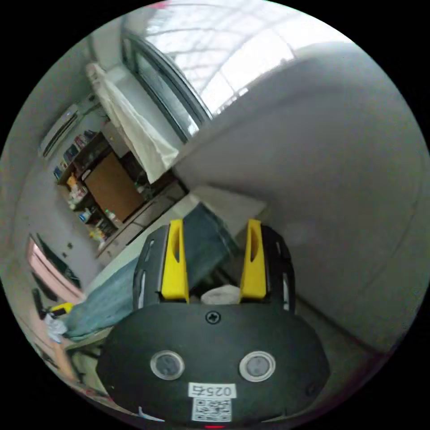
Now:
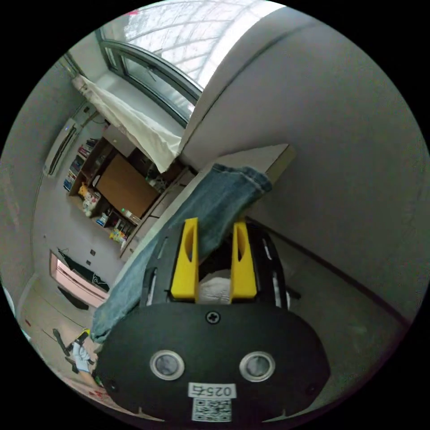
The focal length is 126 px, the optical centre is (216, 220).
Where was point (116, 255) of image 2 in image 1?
[93, 254]
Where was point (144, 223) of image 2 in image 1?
[125, 228]
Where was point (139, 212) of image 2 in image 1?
[122, 216]
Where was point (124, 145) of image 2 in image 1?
[119, 146]
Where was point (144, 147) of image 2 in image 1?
[138, 153]
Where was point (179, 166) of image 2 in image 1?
[169, 177]
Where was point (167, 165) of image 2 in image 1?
[157, 175]
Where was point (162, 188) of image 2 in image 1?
[149, 196]
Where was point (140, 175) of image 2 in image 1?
[129, 179]
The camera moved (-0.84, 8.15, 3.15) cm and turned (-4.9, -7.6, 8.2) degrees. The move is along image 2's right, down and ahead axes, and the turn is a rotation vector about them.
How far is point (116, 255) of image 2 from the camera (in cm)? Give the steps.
Same point in image 1: (93, 254)
Lens distortion: too large to triangulate
Depth ≈ 186.2 cm
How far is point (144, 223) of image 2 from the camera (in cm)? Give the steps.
Same point in image 1: (125, 228)
Lens distortion: too large to triangulate
Depth ≈ 133.0 cm
